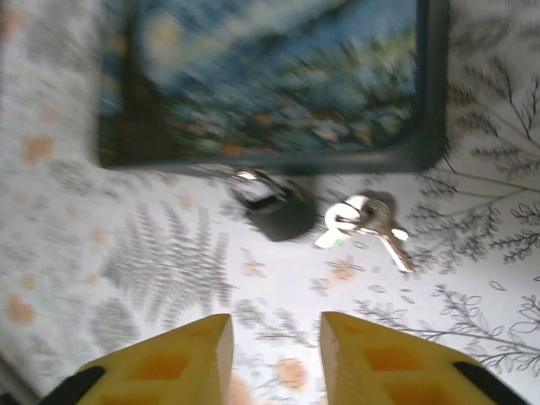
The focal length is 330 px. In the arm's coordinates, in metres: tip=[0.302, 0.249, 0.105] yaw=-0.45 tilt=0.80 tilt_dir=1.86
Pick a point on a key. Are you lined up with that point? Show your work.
Key: at (390, 240)
Spot straight below the gripper: (376, 288)
Offset right in the picture ≈ 0.008 m
Offset up in the picture ≈ 0.024 m
Picture right, in the arm's axes = (cos(yaw), sin(yaw)) = (cos(-0.45), sin(-0.45)) = (0.900, -0.435)
Picture up, in the arm's axes = (-sin(yaw), cos(yaw)) = (0.435, 0.900)
Move = offset right × picture right + offset up × picture up = 0.008 × (0.900, -0.435) + 0.024 × (0.435, 0.900) = (0.018, 0.018) m
New position = tip + move = (0.302, 0.249) + (0.018, 0.018) = (0.320, 0.267) m
Length of the move = √(0.018² + 0.018²) = 0.025 m
Lined up (within 0.02 m)? 0.025 ≥ 0.02, so no
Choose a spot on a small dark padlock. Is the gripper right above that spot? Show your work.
Small dark padlock: at (274, 212)
Spot straight below the gripper: (376, 288)
Offset right in the picture ≈ -0.046 m
Offset up in the picture ≈ 0.040 m
Picture right, in the arm's axes = (cos(yaw), sin(yaw)) = (cos(-0.45), sin(-0.45)) = (0.900, -0.435)
Picture up, in the arm's axes = (-sin(yaw), cos(yaw)) = (0.435, 0.900)
Move = offset right × picture right + offset up × picture up = -0.046 × (0.900, -0.435) + 0.040 × (0.435, 0.900) = (-0.024, 0.056) m
New position = tip + move = (0.302, 0.249) + (-0.024, 0.056) = (0.278, 0.305) m
Length of the move = √((-0.024)² + 0.056²) = 0.061 m
Lined up (within 0.02 m)? 0.061 ≥ 0.02, so no
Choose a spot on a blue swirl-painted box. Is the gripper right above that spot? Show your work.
Blue swirl-painted box: at (270, 68)
Spot straight below the gripper: (376, 288)
Offset right in the picture ≈ -0.009 m
Offset up in the picture ≈ 0.086 m
Picture right, in the arm's axes = (cos(yaw), sin(yaw)) = (cos(-0.45), sin(-0.45)) = (0.900, -0.435)
Picture up, in the arm's axes = (-sin(yaw), cos(yaw)) = (0.435, 0.900)
Move = offset right × picture right + offset up × picture up = -0.009 × (0.900, -0.435) + 0.086 × (0.435, 0.900) = (0.029, 0.081) m
New position = tip + move = (0.302, 0.249) + (0.029, 0.081) = (0.331, 0.330) m
Length of the move = √(0.029² + 0.081²) = 0.086 m
Lined up (within 0.02 m)? 0.086 ≥ 0.02, so no
